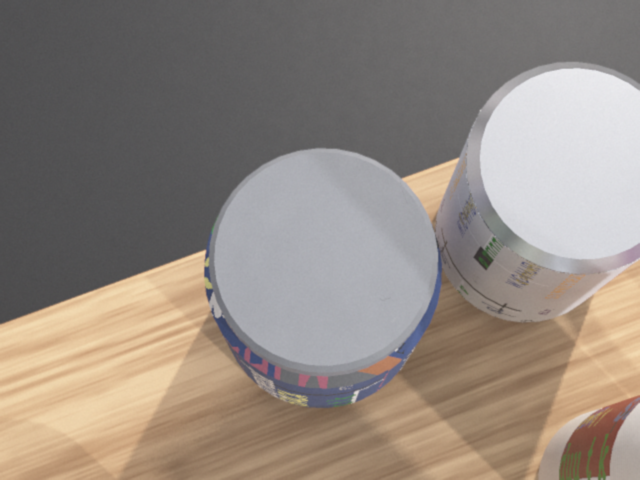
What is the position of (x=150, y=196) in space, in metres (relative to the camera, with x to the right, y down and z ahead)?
(-0.174, -0.045, 1.174)

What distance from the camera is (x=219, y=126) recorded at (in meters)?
1.19

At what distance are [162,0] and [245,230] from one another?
0.90 meters

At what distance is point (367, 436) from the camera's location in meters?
0.47

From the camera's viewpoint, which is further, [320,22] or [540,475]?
[320,22]

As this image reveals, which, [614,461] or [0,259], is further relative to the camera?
[0,259]

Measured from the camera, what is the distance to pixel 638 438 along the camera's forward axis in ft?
1.08

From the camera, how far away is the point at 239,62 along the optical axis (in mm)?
1208

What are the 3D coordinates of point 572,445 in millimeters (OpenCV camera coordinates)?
(91, 74, 414)

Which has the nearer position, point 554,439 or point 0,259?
point 554,439

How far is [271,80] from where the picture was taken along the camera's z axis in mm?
1203

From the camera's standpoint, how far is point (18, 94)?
1198 mm

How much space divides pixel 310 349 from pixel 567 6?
0.94 meters

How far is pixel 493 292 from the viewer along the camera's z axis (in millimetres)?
436

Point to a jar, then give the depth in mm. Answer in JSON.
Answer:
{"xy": [322, 276], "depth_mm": 373}

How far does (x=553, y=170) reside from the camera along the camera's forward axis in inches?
14.87

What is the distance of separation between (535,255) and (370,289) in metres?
0.06

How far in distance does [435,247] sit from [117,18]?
2.987ft
